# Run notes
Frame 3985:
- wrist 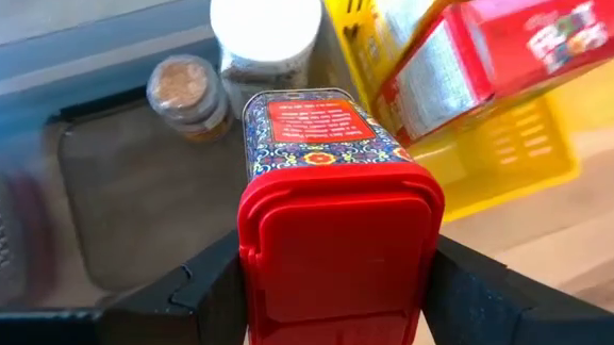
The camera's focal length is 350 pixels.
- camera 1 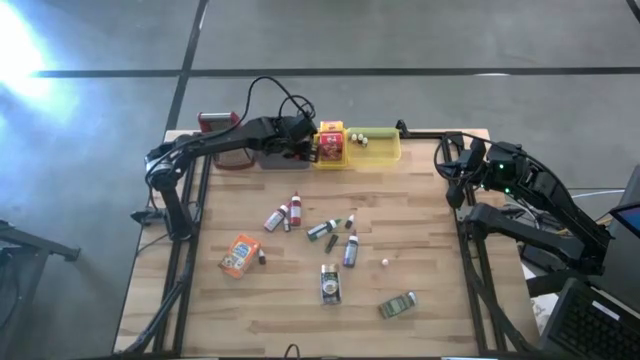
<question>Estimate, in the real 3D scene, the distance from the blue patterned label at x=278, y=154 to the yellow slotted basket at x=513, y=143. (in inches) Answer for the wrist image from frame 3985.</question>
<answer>8.0in.</answer>
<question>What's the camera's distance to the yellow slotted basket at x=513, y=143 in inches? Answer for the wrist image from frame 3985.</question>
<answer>9.0in.</answer>
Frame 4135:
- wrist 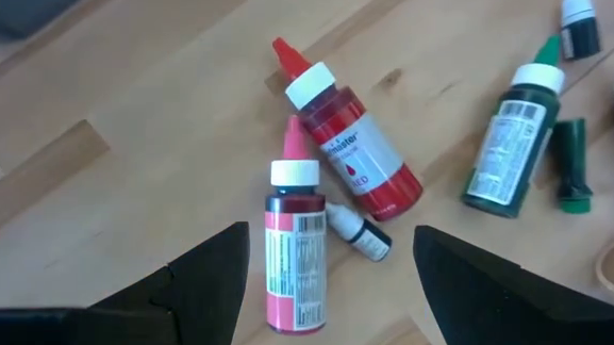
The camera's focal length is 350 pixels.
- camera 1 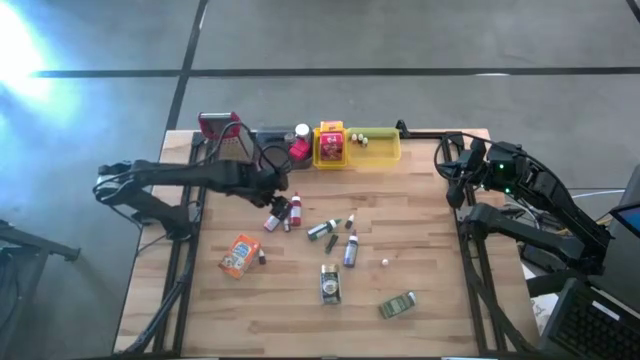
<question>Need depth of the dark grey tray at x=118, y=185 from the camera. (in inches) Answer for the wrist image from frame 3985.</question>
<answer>9.1in.</answer>
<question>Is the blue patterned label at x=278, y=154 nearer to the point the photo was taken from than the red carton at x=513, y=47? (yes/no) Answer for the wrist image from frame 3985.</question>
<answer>Yes.</answer>
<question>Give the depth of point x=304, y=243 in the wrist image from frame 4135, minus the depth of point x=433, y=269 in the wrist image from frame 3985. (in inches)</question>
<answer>3.7in.</answer>
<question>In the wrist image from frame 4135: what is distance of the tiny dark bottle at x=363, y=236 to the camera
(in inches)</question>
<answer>8.0in.</answer>
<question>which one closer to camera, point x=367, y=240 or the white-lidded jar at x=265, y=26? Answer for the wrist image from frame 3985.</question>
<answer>Point x=367, y=240.</answer>
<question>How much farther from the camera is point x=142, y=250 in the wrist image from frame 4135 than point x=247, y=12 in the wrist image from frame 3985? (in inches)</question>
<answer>2.5in.</answer>
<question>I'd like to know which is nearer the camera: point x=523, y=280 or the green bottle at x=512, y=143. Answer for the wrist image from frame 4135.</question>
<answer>Point x=523, y=280.</answer>
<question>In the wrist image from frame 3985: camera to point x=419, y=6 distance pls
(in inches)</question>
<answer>6.0in.</answer>
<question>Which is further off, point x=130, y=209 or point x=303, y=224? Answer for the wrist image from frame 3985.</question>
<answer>Point x=130, y=209.</answer>
